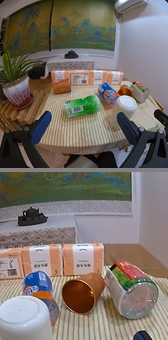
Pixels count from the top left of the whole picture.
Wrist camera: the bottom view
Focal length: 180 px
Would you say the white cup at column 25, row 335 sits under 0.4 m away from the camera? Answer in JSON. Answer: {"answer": true}
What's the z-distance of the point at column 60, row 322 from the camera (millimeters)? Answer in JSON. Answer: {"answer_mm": 312}
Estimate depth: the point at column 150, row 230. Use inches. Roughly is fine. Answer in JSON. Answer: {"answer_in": 63}
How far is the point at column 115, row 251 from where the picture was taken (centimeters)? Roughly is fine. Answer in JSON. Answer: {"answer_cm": 168}
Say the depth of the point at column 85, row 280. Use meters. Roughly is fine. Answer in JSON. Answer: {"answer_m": 0.33}
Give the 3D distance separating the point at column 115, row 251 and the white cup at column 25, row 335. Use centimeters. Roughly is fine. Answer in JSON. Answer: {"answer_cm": 156}
